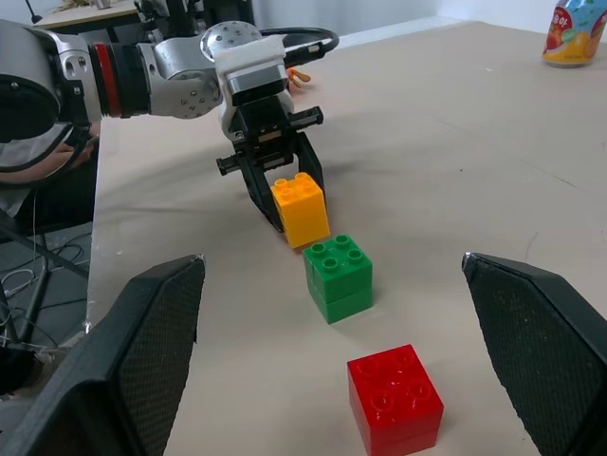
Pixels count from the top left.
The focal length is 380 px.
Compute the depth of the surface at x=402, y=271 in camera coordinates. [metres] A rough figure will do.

0.25 metres

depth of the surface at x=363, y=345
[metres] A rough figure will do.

0.21 metres

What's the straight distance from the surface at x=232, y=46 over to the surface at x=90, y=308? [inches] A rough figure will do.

8 inches

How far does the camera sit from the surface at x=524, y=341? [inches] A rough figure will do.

3 inches

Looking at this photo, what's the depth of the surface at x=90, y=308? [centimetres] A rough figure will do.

26 centimetres

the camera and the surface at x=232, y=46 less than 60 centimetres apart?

yep

